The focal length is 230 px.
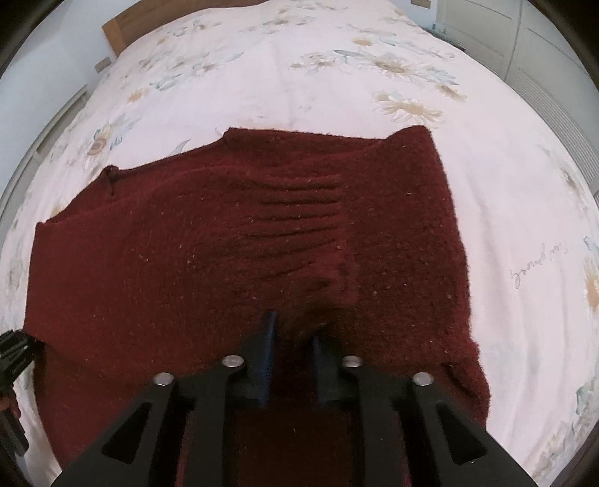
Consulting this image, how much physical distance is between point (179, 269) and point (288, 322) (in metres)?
0.082

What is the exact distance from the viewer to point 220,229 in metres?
0.148

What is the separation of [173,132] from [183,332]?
24.6 centimetres

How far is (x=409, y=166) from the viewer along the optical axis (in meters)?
0.140

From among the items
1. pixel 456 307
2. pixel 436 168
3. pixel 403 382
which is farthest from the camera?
pixel 436 168

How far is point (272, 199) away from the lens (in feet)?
0.503

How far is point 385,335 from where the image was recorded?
115 mm

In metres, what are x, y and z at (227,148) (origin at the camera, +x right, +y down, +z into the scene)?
(-0.062, -0.098, 0.189)

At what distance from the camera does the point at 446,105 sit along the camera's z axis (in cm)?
20.9

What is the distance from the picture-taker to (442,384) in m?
0.101

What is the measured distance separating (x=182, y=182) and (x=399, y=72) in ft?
1.177

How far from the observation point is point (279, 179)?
15.7 centimetres

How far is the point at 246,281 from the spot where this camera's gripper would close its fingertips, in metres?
0.038

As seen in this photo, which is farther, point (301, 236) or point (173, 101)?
point (173, 101)

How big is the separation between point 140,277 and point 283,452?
0.156 metres

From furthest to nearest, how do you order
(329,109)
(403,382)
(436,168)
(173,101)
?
(173,101) > (329,109) > (436,168) > (403,382)

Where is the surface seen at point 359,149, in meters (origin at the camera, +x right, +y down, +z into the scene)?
(0.052, -0.085, 0.167)

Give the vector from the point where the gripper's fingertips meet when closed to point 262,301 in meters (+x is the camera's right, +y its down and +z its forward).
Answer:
(-0.021, -0.010, 0.005)

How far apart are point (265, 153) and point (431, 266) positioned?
0.492 feet

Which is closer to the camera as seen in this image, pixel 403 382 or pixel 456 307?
pixel 403 382

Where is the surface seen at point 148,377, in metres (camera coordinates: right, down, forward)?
(-0.106, 0.087, 0.124)

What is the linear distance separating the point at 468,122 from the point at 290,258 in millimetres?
286

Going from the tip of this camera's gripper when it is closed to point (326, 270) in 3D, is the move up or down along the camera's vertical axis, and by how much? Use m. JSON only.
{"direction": "up", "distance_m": 0.028}

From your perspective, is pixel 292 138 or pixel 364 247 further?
pixel 292 138

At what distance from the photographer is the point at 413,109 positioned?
8.08 inches

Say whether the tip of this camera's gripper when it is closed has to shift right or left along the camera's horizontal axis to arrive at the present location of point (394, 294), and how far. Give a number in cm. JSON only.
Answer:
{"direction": "right", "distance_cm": 5.5}

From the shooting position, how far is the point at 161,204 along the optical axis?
160mm
